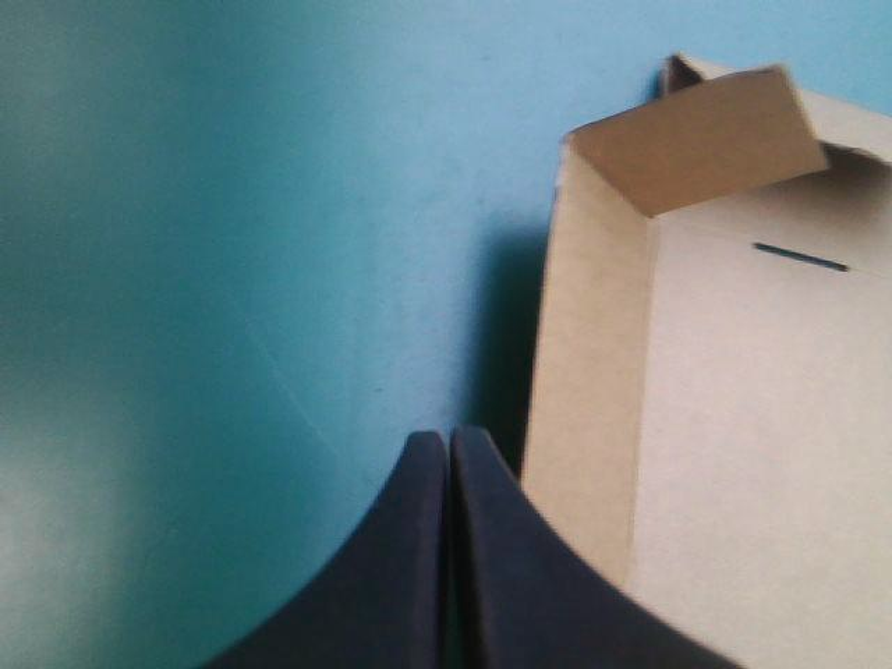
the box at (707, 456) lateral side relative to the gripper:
right
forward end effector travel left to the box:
8 in
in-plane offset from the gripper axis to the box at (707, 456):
right: 6 in and down: 5 in
